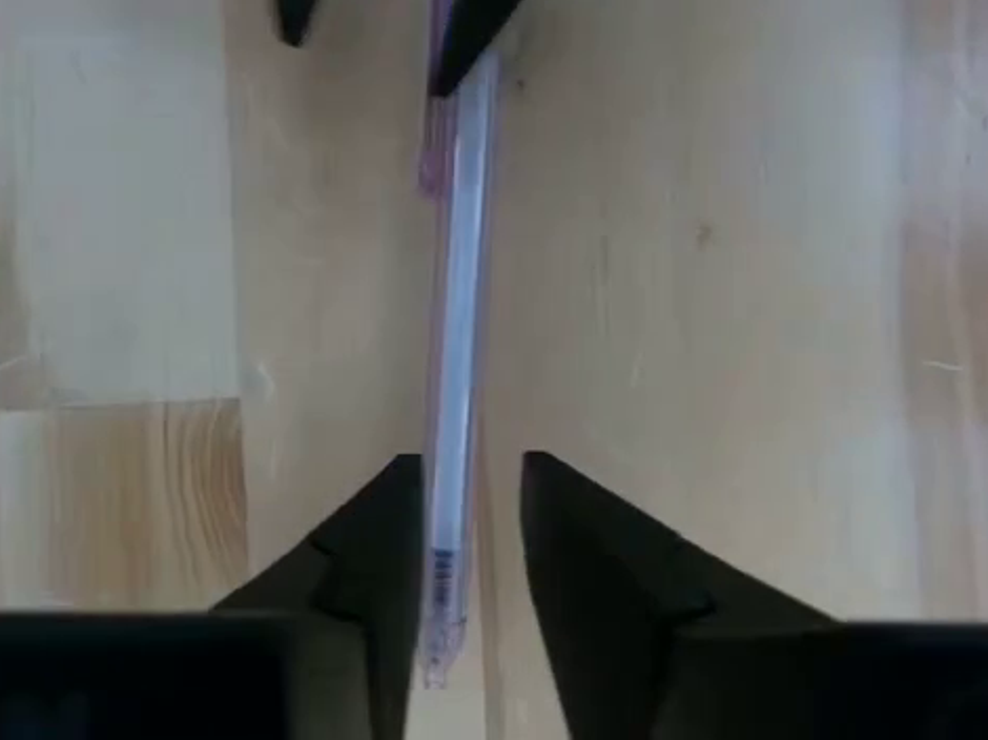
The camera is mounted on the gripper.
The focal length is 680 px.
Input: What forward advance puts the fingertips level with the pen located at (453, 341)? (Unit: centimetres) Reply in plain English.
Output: To be level with the pen located at (453, 341), the gripper must still advance 1.5 cm.
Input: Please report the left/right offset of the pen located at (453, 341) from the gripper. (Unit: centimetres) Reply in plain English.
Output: The lateral offset of the pen located at (453, 341) from the gripper fingertips is 0.4 cm to the left.
